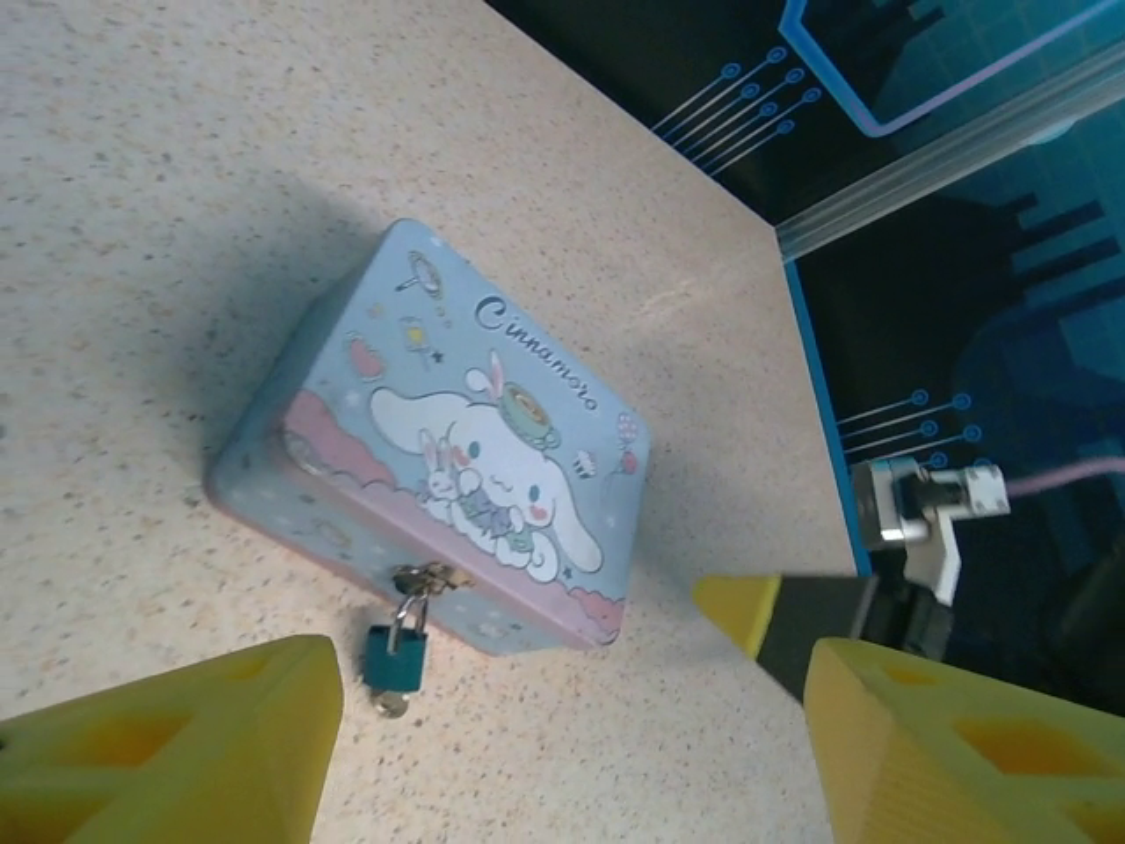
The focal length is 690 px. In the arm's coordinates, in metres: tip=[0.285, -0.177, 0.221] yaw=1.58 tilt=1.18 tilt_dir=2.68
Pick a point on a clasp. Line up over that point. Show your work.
Clasp: at (422, 581)
Where the gripper would land: (102, 734)
Offset right in the picture ≈ 0.082 m
Offset up in the picture ≈ 0.058 m
Picture right, in the arm's axes = (cos(yaw), sin(yaw)) = (cos(1.58), sin(1.58)) = (-0.009, 1.000)
Picture up, in the arm's axes = (-sin(yaw), cos(yaw)) = (-1.000, -0.009)
Move = offset right × picture right + offset up × picture up = 0.082 × (-0.009, 1.000) + 0.058 × (-1.000, -0.009) = (-0.059, 0.081) m
Goal = tip + move = (0.285, -0.177) + (-0.059, 0.081) = (0.226, -0.096) m
Distance to move = √((-0.059)² + 0.081²) = 0.100 m
Lined up before moving (within 0.02 m)? 0.100 ≥ 0.02, so no
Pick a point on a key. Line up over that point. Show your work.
Key: at (389, 707)
Where the gripper would land: (102, 734)
Offset right in the picture ≈ 0.105 m
Offset up in the picture ≈ 0.017 m
Picture right, in the arm's axes = (cos(yaw), sin(yaw)) = (cos(1.58), sin(1.58)) = (-0.009, 1.000)
Picture up, in the arm's axes = (-sin(yaw), cos(yaw)) = (-1.000, -0.009)
Move = offset right × picture right + offset up × picture up = 0.105 × (-0.009, 1.000) + 0.017 × (-1.000, -0.009) = (-0.018, 0.105) m
Goal = tip + move = (0.285, -0.177) + (-0.018, 0.105) = (0.267, -0.072) m
Distance to move = √((-0.018)² + 0.105²) = 0.107 m
Lined up before moving (within 0.02 m)? 0.107 ≥ 0.02, so no
